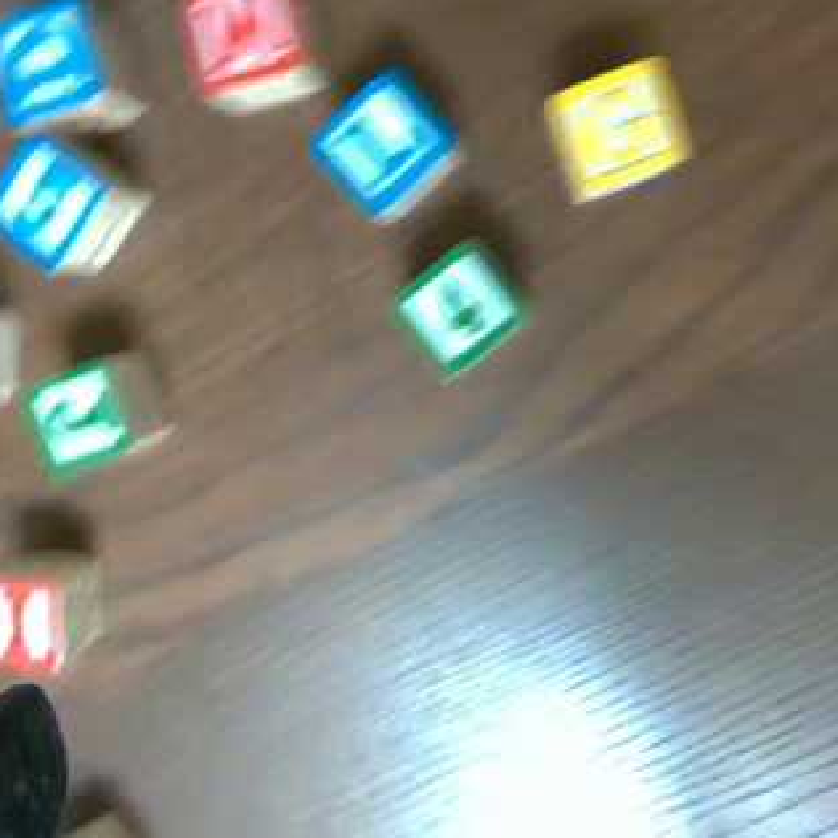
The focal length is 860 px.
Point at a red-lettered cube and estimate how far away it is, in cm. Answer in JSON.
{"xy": [242, 22], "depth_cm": 24.8}
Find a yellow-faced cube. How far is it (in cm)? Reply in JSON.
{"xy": [613, 118], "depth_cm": 24.2}
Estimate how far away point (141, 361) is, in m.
0.295
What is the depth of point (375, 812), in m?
0.317
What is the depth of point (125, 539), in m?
0.309
